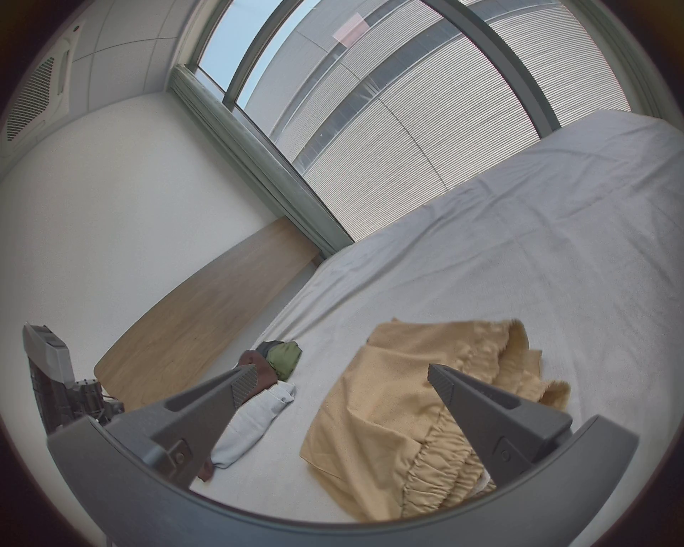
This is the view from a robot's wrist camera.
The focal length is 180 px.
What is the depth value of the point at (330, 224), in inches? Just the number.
48.8

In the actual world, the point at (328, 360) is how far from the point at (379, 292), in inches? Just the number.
7.9

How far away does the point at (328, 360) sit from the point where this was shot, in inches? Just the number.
14.2

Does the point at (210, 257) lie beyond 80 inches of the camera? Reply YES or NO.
NO

